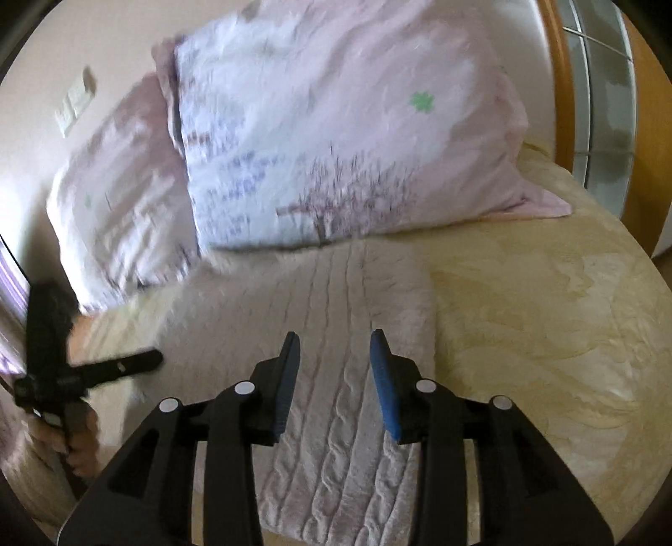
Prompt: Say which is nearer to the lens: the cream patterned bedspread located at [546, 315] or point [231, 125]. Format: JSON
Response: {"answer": "cream patterned bedspread located at [546, 315]"}

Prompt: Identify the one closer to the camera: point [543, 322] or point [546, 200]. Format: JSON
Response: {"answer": "point [543, 322]"}

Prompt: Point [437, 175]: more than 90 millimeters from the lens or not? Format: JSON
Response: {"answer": true}

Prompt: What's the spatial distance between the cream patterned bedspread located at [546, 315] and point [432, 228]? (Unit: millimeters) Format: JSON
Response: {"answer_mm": 149}

